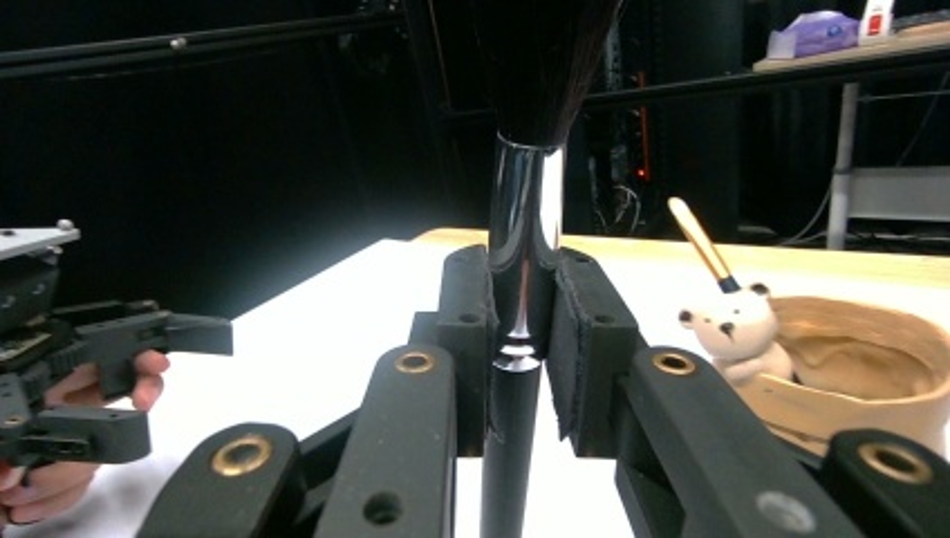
Input: i need the depth for the silver ferrule at x=529, y=167
A. 56 mm B. 85 mm
Output: B
Input: Any idea how wide the silver ferrule at x=529, y=167 is?
Output: 13 mm
Input: Looking at this picture, how long is the silver ferrule at x=529, y=167?
A. 39 mm B. 18 mm
Output: A
